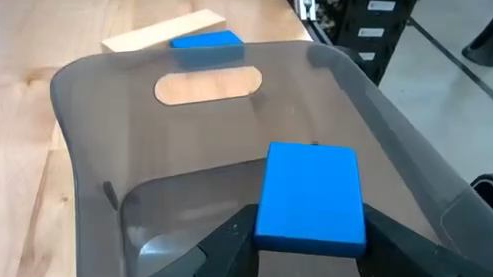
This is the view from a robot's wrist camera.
(1) Width across the blue block at (311, 223), please. Answer in centimetres. Leave out the unit.
Solution: 3.0
